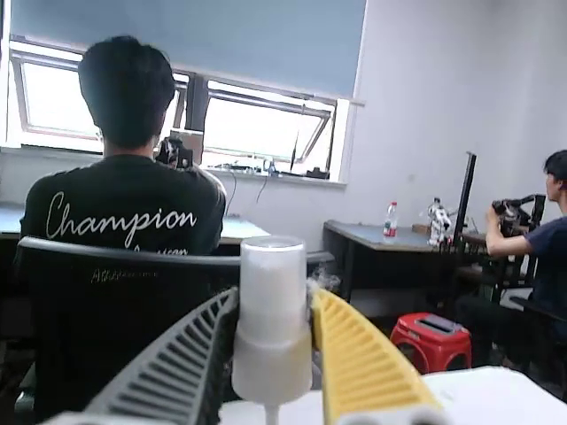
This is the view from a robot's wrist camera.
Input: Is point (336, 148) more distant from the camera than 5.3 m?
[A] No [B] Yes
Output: [A] No
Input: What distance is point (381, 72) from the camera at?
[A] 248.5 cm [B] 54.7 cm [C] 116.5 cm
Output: [A] 248.5 cm
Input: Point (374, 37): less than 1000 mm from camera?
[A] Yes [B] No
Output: [B] No
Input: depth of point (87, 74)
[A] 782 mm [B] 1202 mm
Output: [A] 782 mm
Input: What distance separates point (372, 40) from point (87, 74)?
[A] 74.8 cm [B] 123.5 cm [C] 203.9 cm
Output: [C] 203.9 cm
